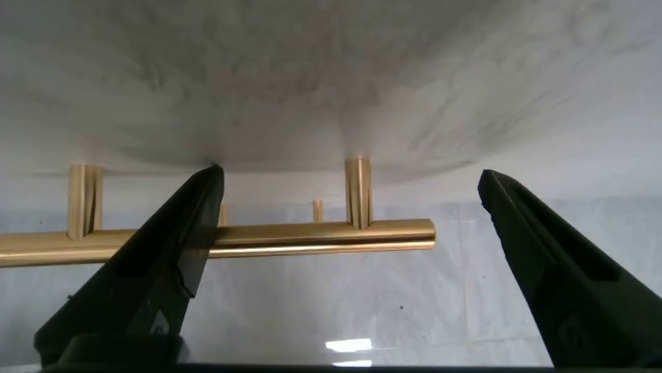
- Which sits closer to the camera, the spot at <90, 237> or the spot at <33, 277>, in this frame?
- the spot at <90, 237>
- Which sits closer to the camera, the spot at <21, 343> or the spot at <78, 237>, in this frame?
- the spot at <78, 237>
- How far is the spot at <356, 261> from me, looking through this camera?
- roughly 46.8 centimetres
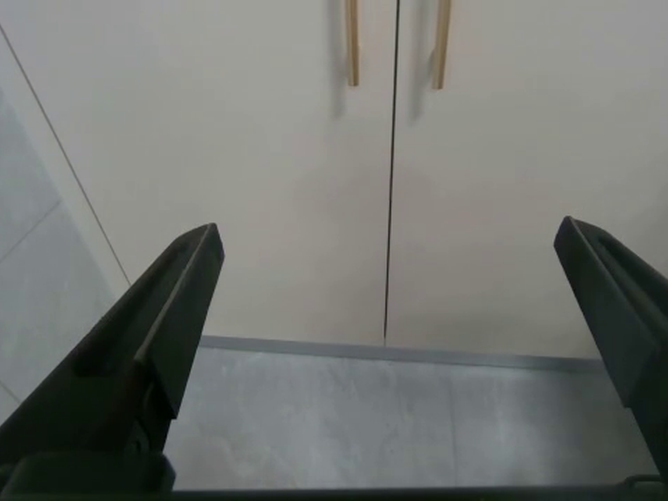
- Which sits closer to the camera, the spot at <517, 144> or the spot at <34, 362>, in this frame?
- the spot at <517, 144>
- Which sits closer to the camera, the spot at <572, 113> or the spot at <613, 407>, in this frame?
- the spot at <572, 113>
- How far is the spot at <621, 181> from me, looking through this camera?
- roughly 45.3 centimetres
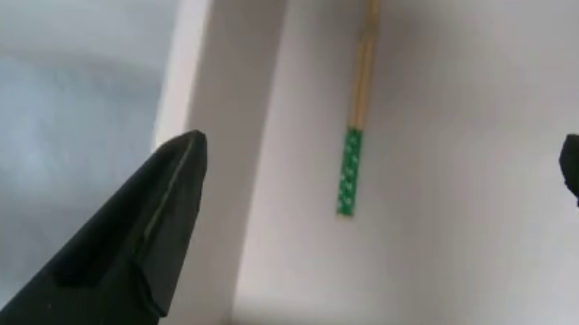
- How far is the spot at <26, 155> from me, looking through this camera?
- roughly 85.7 centimetres
